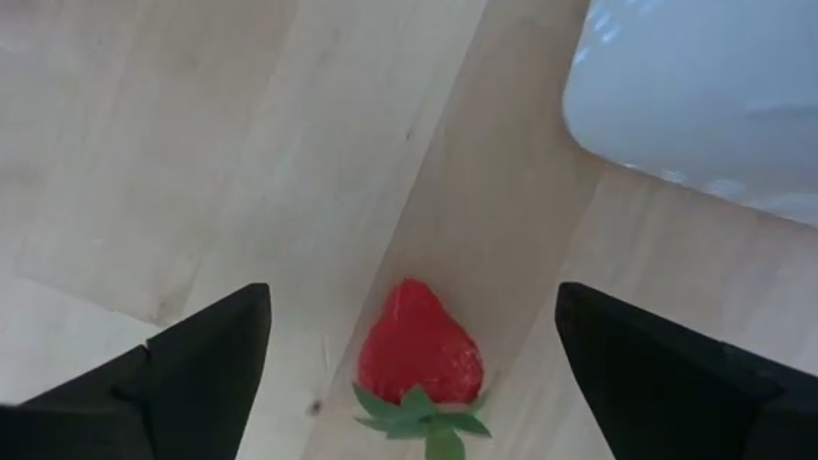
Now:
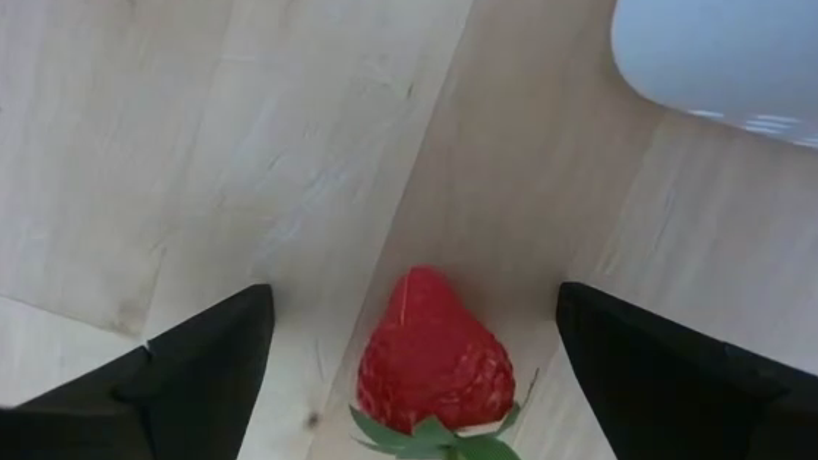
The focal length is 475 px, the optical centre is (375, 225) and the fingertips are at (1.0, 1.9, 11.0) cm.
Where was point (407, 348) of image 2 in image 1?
[399, 335]
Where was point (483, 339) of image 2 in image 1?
[460, 336]
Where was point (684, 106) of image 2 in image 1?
[620, 160]
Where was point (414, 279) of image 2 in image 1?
[406, 288]
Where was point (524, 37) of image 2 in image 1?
[497, 100]
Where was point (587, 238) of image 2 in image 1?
[544, 259]
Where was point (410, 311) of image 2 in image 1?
[402, 313]
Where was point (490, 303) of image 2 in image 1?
[466, 309]
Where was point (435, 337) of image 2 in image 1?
[420, 328]
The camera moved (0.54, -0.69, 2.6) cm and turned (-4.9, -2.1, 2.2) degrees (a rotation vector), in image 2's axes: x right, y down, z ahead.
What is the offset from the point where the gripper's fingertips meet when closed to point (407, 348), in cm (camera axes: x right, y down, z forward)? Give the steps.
Same point in image 1: (399, 335)
Lens distortion: small
Without the rotation = (399, 335) rotated by (4.9, 2.1, -2.2) degrees = (419, 292)
Parallax in y = 292 - 348 = -56 px
Pixels from centre = 292 - 225 = 67 px
Depth = (focal length * move down - pixels from centre * move ahead) / parallax = (475 * (-0.69) - 67 * 2.6) / (-56) = (-327.75 - 174.2) / (-56) = -501.95 / (-56) = 9.0 cm
Right of the camera = (x - centre x) * depth / focal length = (407 - 375) * 9.0 / 475 = 0.6 cm
Down from the camera = (y - centre y) * depth / focal length = (348 - 225) * 9.0 / 475 = 2.3 cm
Offset = (right, down, depth) - fingertips = (0.6, 2.3, 9.0) - (1.0, 1.9, 11.0) = (-0.4, 0.4, -2.0) cm
Between the fingers? yes
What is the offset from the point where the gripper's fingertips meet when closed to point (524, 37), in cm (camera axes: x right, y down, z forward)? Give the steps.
Same point in image 1: (497, 100)
Lens distortion: small, but the point shifts too little to triangulate reliably
Estimated depth ~ 10.0 cm
Right of the camera = (x - centre x) * depth / focal length = (524 - 375) * 10.0 / 475 = 3.1 cm
Down from the camera = (y - centre y) * depth / focal length = (37 - 225) * 10.0 / 475 = -4.0 cm
Offset = (right, down, depth) - fingertips = (3.1, -4.0, 10.0) - (1.0, 1.9, 11.0) = (2.1, -5.9, -1.0) cm
Between the fingers? no
